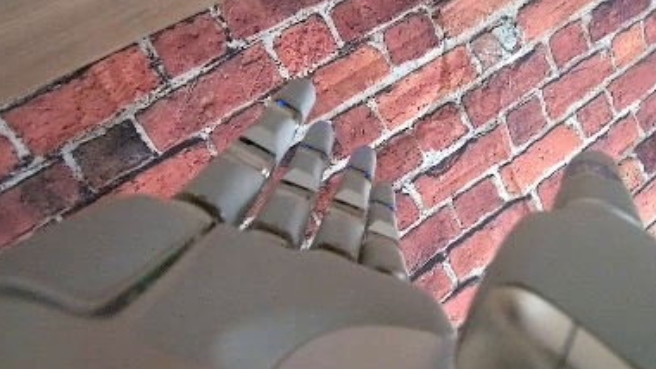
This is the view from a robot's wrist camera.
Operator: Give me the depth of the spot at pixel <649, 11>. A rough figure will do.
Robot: Approx. 64 centimeters
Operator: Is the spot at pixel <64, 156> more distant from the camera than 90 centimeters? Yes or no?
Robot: No
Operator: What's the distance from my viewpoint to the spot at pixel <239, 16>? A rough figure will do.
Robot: Approx. 53 centimeters
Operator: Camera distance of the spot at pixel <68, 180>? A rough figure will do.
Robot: Approx. 53 centimeters
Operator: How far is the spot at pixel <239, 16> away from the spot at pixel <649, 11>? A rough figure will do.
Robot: Approx. 76 centimeters
